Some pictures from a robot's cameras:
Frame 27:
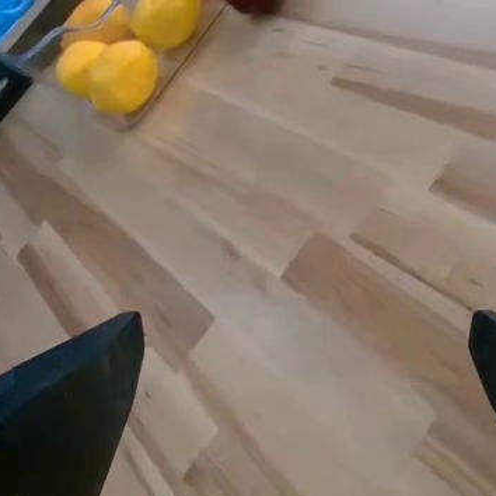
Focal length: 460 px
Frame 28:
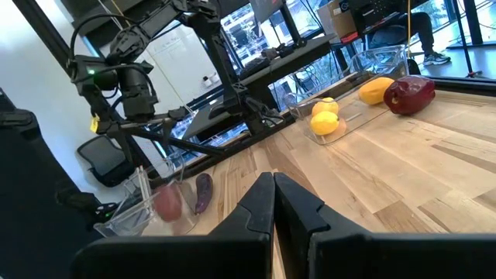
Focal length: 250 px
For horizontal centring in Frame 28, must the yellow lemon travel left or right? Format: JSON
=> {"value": "left"}
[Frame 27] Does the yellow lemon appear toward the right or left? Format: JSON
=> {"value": "left"}
